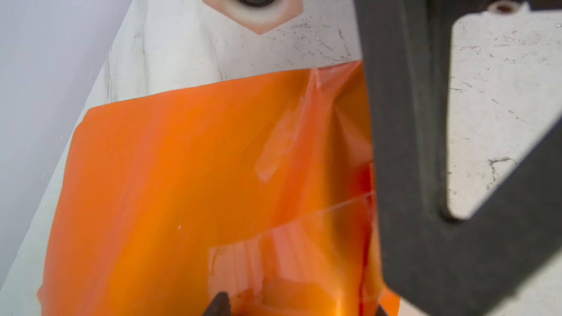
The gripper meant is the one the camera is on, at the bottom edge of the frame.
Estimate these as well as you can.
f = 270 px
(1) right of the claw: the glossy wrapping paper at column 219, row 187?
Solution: No.
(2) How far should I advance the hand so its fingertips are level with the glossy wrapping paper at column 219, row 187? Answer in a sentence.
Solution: The fingertips would draw level with the glossy wrapping paper at column 219, row 187 after a forward move of 0.035 meters.
